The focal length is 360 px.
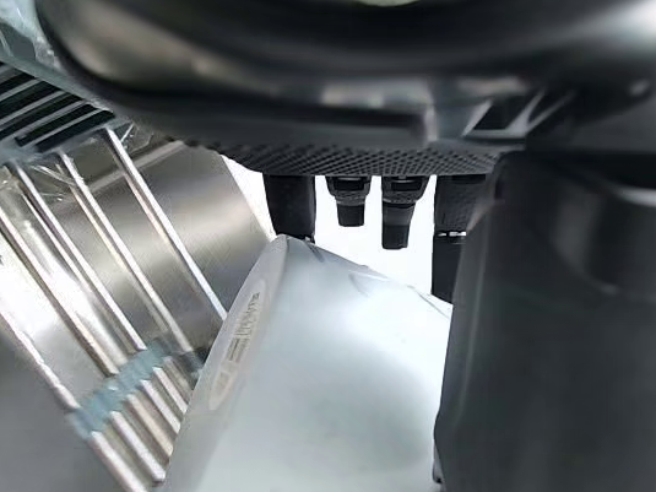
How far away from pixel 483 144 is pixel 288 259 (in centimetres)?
5.4

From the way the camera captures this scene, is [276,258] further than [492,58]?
Yes

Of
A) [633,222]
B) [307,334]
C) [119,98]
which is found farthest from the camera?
[307,334]

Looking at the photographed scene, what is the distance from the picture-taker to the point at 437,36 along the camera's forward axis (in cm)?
4.4

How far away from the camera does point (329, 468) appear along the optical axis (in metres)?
0.073

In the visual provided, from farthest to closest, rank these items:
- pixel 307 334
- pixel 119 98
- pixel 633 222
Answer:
pixel 307 334 → pixel 119 98 → pixel 633 222

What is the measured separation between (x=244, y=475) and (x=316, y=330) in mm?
33

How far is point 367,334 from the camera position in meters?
0.084

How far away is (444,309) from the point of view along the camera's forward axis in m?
0.090

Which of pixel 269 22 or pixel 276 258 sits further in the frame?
pixel 276 258

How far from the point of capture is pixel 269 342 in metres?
0.082

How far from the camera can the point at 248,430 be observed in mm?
76

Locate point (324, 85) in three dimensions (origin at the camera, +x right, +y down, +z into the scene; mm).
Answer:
(0, -22, 53)

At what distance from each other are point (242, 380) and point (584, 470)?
0.213ft

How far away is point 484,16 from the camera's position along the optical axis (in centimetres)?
4.2

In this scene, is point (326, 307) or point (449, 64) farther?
point (326, 307)

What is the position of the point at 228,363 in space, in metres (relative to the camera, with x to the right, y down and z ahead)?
(-0.025, 0.030, 0.096)

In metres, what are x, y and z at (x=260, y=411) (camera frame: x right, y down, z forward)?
(-0.014, 0.035, 0.077)

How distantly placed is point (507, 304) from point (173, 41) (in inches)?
2.28

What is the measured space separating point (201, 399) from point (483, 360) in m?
0.077

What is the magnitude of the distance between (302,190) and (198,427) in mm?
79

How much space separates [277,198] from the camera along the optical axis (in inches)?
5.28

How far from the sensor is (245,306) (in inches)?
4.26
